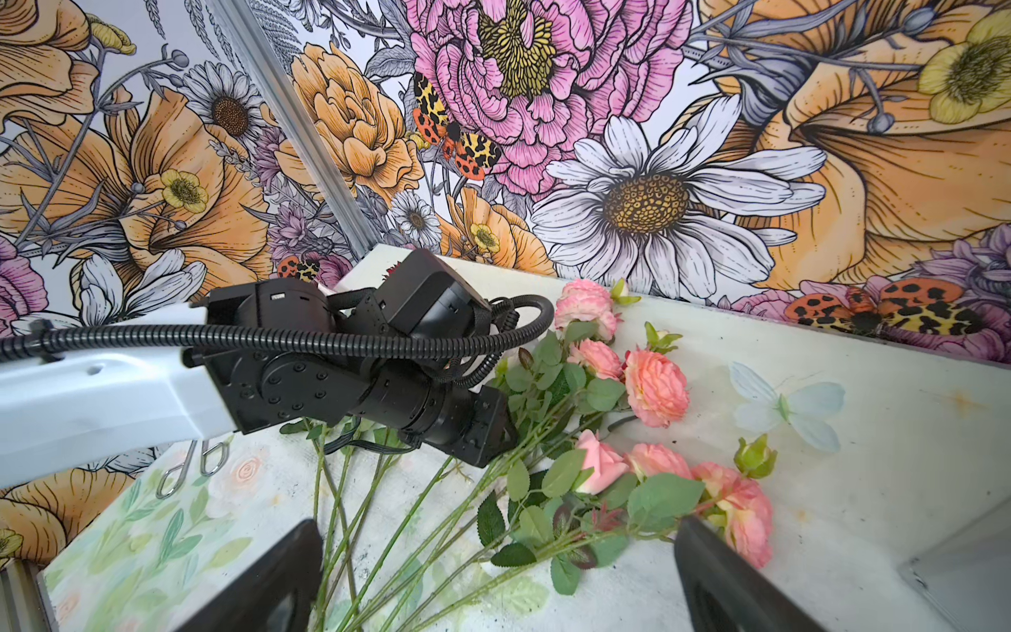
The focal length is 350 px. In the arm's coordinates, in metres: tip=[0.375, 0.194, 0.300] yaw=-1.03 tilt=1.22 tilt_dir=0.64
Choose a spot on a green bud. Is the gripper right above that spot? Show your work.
Green bud: pixel (755, 456)
Where the gripper would land: below the picture
Offset right in the picture ~ 0.168 m
Offset up in the picture ~ 0.109 m
Picture right, in the arm's axes = (cos(yaw), sin(yaw)) = (cos(-1.03), sin(-1.03)) = (0.515, -0.857)
Picture up, in the arm's axes = (-sin(yaw), cos(yaw)) = (0.857, 0.515)
Move = offset right * picture right + offset up * picture up = 0.168 * (0.515, -0.857) + 0.109 * (0.857, 0.515) = (0.180, -0.088) m
New position = tip + move = (0.375, 0.194) + (0.180, -0.088) = (0.555, 0.106) m
Length of the move = sqrt(0.180**2 + (-0.088)**2) = 0.200 m
Lined up (within 0.02 m)? 0.200 >= 0.02, so no
